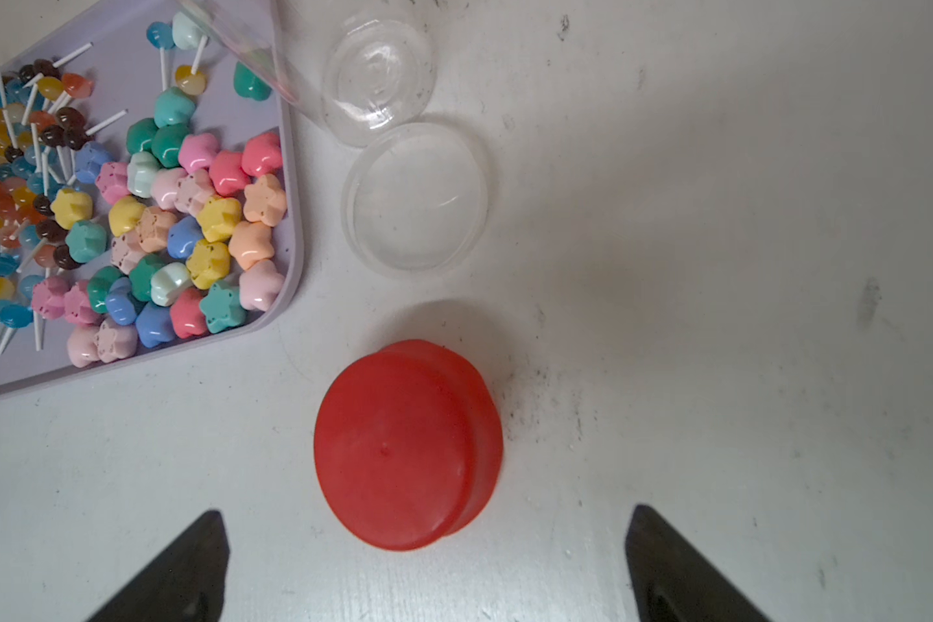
Q: Tell me the width of the red lid in the real world. Give it in millimeters. Tell me briefly.
A: That'd be about 72 mm.
Q: Which has more distance from the camera: the lilac tray or the red lid? Tell me briefly.
A: Looks like the lilac tray.
Q: Estimate the real-world distance between the red lid at (406, 443) and the lilac tray at (4, 373). Give it in millimeters. Tell me briefly.
A: Best guess: 296 mm.
